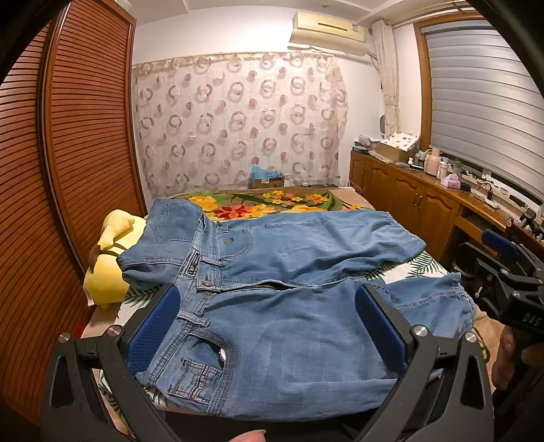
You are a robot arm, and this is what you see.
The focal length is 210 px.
What is the depth value of the point at [283, 325]? Use a full sentence.
Answer: Relative to the camera, the point at [283, 325] sits at a depth of 0.26m.
Could you estimate how far the point at [199, 61] is from the camera? Tell me briefly.
Answer: The depth of the point at [199, 61] is 1.47m.
Which sits closer to the camera, the point at [160, 245] or the point at [293, 183], in this frame? Use a full sentence.
Answer: The nearer to the camera, of the point at [160, 245] and the point at [293, 183], is the point at [160, 245].
